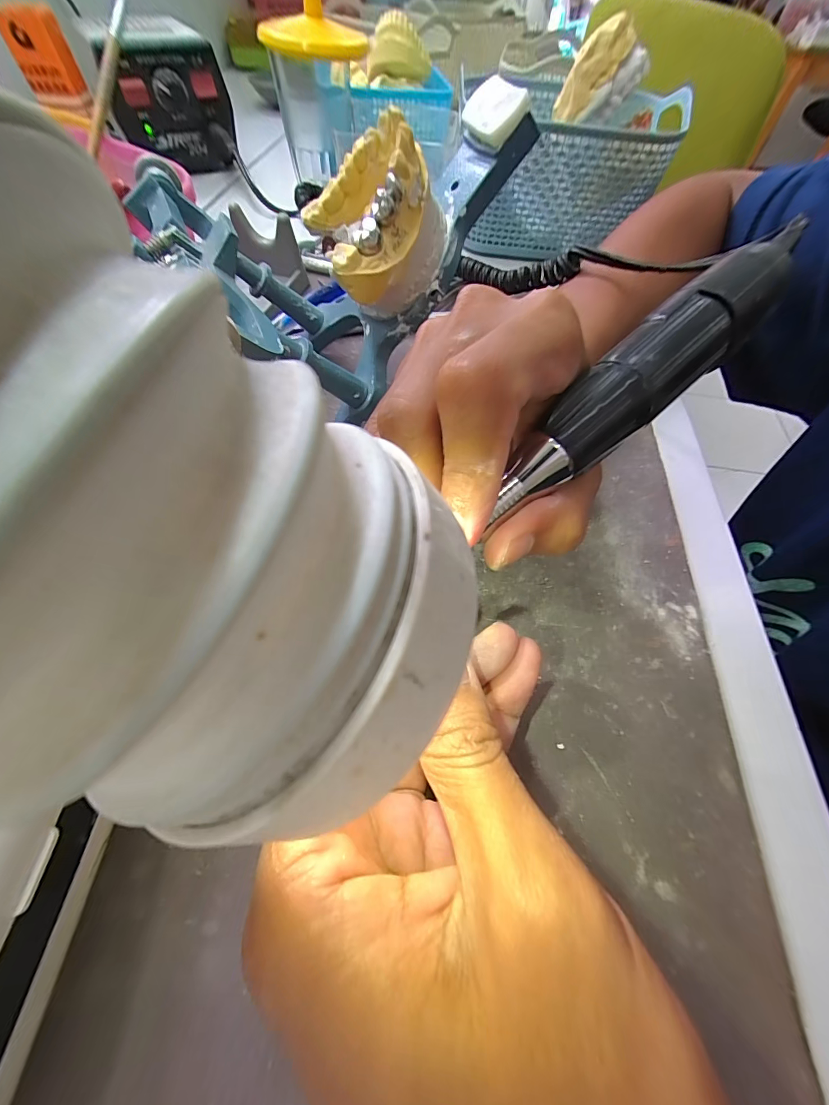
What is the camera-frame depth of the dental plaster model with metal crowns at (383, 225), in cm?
17.2
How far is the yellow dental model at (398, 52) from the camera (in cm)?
36.5
